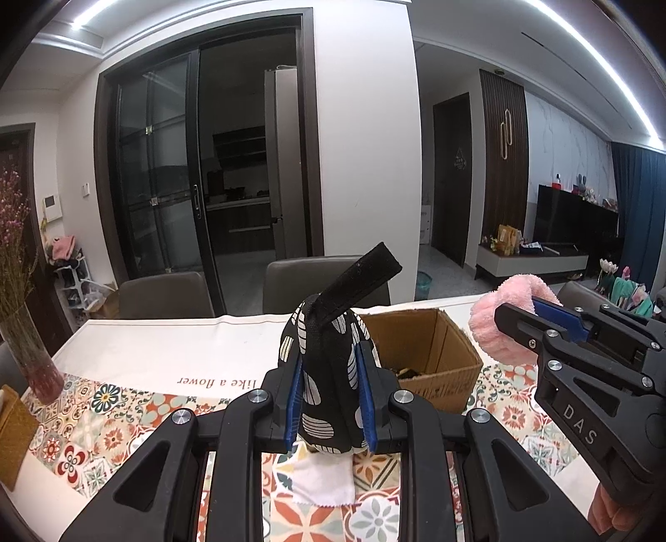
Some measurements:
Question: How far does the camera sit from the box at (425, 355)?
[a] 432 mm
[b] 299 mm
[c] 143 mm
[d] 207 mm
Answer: [a]

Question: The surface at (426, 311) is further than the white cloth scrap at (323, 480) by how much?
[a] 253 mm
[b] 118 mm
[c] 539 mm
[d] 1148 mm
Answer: [b]

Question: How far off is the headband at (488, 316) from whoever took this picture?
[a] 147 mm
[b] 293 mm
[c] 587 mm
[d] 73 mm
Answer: [a]

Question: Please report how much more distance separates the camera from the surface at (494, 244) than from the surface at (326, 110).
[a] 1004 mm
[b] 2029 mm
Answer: [a]

